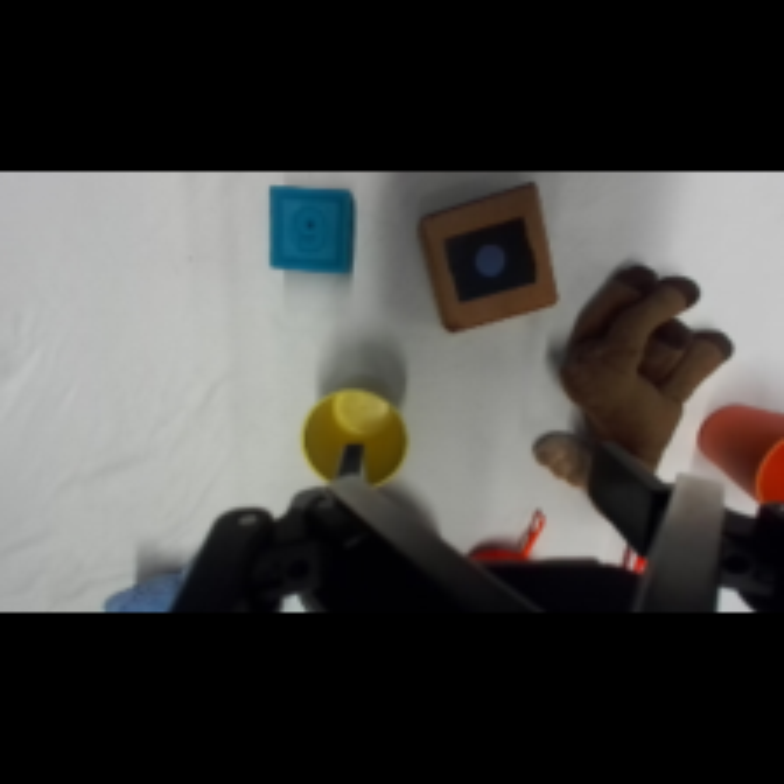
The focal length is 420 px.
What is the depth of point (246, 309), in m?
0.362
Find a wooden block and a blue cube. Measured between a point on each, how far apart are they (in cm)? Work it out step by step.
Wooden block: at (488, 260), depth ≈ 31.6 cm
Blue cube: at (313, 229), depth ≈ 30.0 cm
Offset across the image ≈ 12.9 cm
Depth offset = 31.6 − 30.0 = 1.6 cm
Straight-line distance = √(offset across the image² + depth offset²) = √(12.9² + 1.6²) = 13.0 cm
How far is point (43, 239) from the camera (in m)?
0.348
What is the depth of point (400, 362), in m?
0.373
